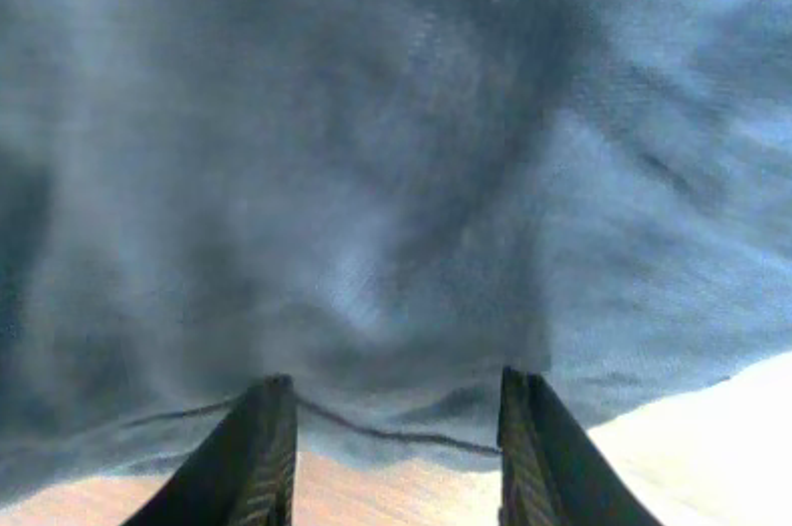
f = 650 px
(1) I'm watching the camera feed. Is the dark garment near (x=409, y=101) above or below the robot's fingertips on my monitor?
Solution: Above
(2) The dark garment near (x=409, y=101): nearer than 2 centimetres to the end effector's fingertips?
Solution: No
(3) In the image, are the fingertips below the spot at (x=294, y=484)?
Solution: No
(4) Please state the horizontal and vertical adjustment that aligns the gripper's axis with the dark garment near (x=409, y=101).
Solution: 0.7 centimetres right; 3.4 centimetres up
